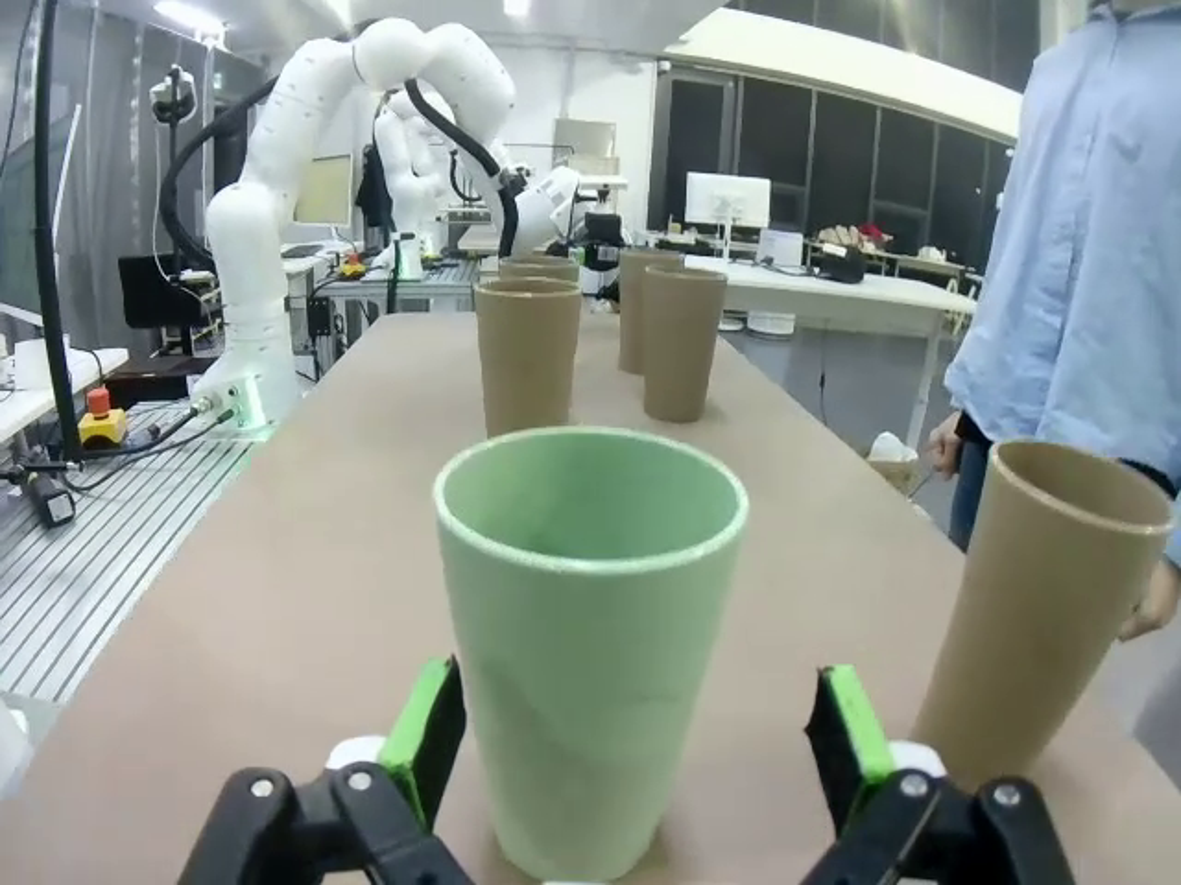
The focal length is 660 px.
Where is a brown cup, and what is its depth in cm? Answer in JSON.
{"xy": [683, 299], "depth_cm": 63.8}
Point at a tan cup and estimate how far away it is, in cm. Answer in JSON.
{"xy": [1073, 526], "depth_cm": 18.1}
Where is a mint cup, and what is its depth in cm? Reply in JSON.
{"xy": [587, 539], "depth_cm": 23.3}
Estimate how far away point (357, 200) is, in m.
3.124
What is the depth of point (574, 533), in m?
0.232
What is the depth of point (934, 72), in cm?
540.3
